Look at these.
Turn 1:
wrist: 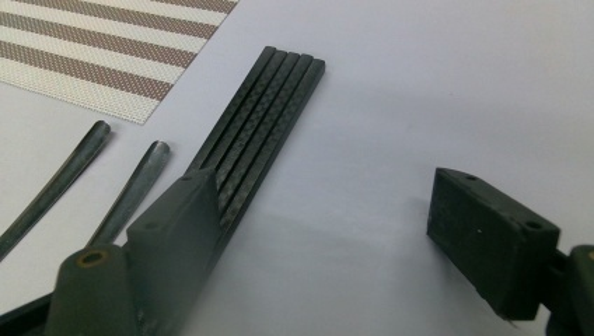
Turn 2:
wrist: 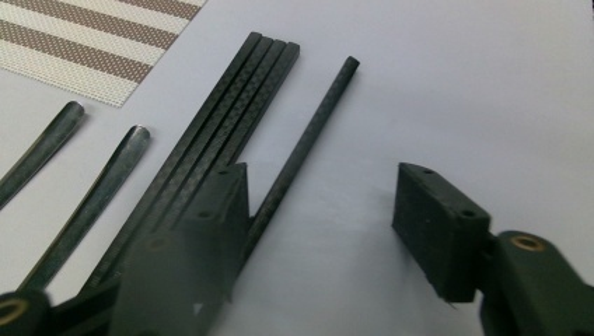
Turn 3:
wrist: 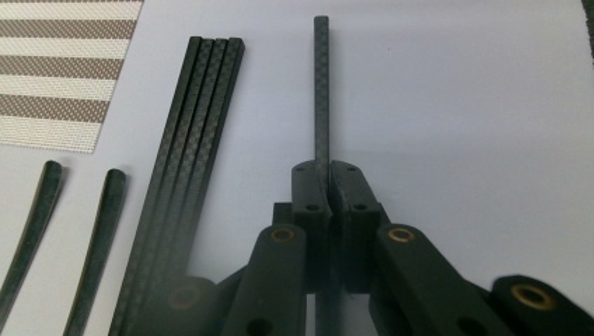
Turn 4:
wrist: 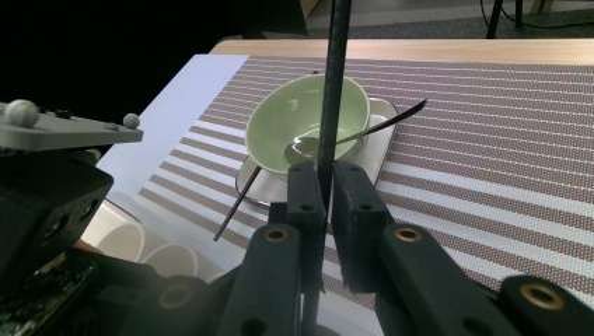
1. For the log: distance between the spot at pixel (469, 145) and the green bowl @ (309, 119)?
16.1 cm
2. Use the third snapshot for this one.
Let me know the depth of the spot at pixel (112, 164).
13.3 cm
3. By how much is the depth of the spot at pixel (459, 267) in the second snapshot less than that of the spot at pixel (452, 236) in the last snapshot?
17.5 cm
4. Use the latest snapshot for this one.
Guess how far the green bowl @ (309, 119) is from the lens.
33.7 cm
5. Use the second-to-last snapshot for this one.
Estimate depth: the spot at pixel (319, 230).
7.6 cm
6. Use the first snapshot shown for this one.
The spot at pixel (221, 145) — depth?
12.1 cm
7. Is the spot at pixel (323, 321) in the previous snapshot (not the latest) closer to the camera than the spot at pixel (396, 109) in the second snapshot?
yes
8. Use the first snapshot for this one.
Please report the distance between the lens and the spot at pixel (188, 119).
13.7 cm
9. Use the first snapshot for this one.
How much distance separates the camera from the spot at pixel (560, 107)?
12.3 cm
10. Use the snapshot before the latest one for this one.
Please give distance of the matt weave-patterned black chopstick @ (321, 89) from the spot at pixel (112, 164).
9.6 cm
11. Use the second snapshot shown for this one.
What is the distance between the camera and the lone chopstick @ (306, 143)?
12.0 cm
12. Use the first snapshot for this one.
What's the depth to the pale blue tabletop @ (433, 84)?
13.4 cm
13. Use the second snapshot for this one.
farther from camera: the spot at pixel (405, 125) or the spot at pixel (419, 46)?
the spot at pixel (419, 46)
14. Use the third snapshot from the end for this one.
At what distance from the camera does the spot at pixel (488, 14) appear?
15.9 cm
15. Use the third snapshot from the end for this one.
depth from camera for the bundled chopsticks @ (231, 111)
12.4 cm
